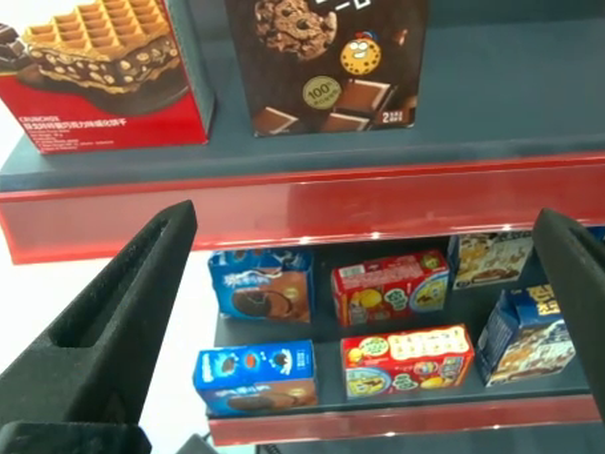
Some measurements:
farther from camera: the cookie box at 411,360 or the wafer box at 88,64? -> cookie box
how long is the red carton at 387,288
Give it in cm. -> 14.1
